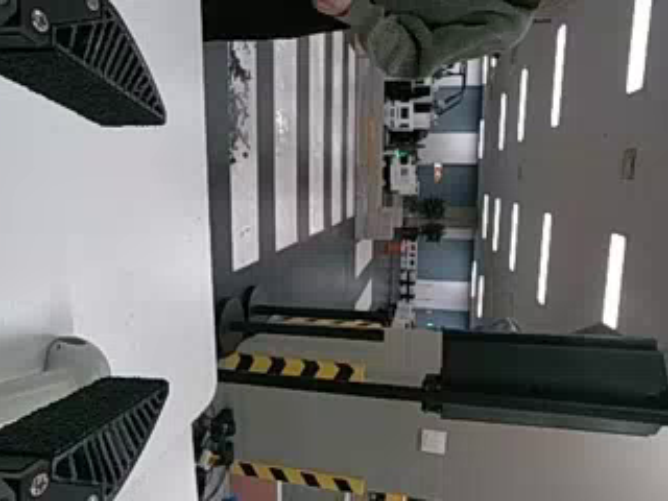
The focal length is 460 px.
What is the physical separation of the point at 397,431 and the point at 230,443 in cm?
93.0

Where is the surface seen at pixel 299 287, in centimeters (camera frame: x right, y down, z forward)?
(-30.5, 32.3, 403.1)

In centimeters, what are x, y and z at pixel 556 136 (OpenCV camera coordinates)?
(290.4, -148.9, 589.5)

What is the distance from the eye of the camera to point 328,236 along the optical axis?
5073 mm

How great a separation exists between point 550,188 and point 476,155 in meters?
7.126

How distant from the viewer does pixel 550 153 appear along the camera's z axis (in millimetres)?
6172

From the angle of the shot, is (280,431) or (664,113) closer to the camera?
(280,431)

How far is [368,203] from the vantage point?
7195 mm

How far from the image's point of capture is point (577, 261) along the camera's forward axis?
4875 millimetres

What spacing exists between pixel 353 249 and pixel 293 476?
4515mm

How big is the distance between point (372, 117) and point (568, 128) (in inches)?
117.07

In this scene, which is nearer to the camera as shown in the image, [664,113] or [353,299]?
[664,113]

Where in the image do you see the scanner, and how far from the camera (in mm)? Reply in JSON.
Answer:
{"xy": [40, 387], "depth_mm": 366}

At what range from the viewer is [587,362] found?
1.524 meters

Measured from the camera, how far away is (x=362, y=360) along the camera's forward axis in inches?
103.29

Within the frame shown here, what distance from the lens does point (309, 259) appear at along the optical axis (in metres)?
4.312

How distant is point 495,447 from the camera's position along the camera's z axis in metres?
2.287

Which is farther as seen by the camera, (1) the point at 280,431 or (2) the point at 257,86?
(2) the point at 257,86
